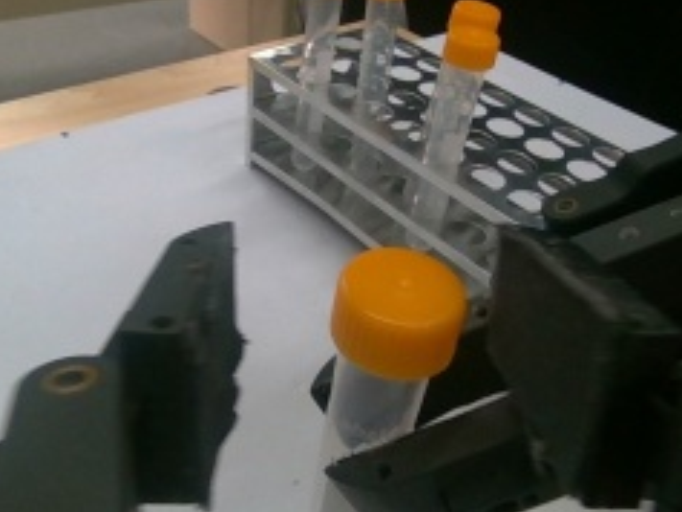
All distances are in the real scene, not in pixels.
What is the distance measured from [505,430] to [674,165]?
0.076 meters

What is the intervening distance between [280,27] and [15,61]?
0.880 meters

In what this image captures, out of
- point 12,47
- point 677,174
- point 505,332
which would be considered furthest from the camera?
point 12,47

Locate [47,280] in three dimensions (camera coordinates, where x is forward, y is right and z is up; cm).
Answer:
(29.6, -14.4, -1.2)

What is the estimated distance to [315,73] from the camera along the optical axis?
0.327 meters

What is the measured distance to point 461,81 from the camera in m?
0.254

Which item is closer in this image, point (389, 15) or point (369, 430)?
point (369, 430)

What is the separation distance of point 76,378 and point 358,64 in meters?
0.315

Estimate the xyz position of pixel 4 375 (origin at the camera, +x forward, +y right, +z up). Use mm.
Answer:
(250, -141, -50)

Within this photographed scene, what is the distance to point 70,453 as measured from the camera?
59mm

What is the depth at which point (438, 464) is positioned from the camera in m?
0.109

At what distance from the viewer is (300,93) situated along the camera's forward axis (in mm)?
329

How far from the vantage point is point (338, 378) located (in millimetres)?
109

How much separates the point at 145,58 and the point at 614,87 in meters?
1.523

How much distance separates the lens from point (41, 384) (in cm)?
7.0

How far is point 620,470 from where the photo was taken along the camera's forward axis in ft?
0.251

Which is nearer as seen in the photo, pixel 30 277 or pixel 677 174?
pixel 677 174
